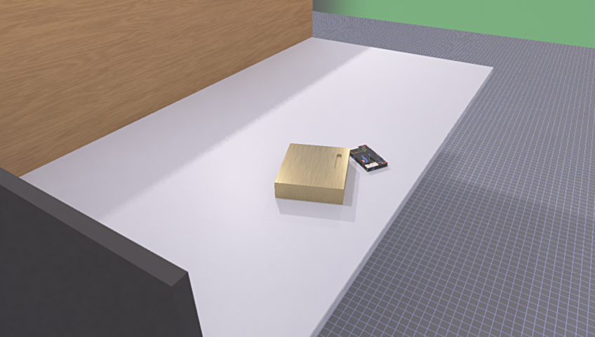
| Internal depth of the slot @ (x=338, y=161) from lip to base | 6 millimetres |
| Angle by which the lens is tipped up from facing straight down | 57 deg |
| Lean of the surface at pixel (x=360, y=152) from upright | 90 deg |
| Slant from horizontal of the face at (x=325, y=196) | 90 deg |
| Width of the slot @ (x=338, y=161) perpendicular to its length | 14 millimetres |
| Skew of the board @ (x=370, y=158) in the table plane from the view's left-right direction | 66 deg |
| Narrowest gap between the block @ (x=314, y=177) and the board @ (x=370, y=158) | 21 millimetres |
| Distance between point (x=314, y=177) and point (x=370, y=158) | 240 millimetres |
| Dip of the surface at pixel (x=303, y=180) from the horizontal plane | 0 deg |
